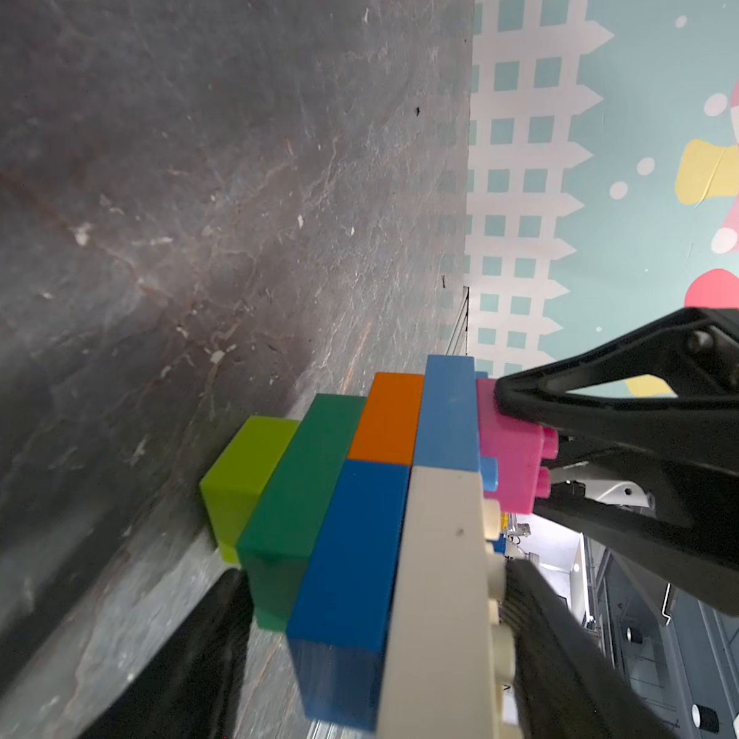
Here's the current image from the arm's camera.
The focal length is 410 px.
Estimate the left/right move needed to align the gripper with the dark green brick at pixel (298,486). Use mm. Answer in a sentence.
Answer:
The lateral offset of the dark green brick at pixel (298,486) from the gripper fingertips is 20 mm left.
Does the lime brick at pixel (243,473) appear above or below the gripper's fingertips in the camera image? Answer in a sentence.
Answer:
In the camera image, the lime brick at pixel (243,473) is above the gripper's fingertips.
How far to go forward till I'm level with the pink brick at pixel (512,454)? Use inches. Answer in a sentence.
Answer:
The gripper's remaining advance to be level with the pink brick at pixel (512,454) is 2.0 in.
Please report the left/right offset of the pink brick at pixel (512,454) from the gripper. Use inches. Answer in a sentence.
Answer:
In the left-right direction, the pink brick at pixel (512,454) is displaced from the claw by 1.9 in right.
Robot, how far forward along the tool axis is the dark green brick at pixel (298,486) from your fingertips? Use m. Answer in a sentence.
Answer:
The forward offset of the dark green brick at pixel (298,486) from the gripper's fingertips along the approach axis is 0.026 m.
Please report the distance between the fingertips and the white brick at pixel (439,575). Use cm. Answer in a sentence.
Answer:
Measured from the fingertips, the white brick at pixel (439,575) is 1.8 cm away.
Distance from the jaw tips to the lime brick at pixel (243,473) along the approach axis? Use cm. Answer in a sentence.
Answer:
The lime brick at pixel (243,473) lies ahead of the gripper tips, along the gripper axis, by 3.1 cm.
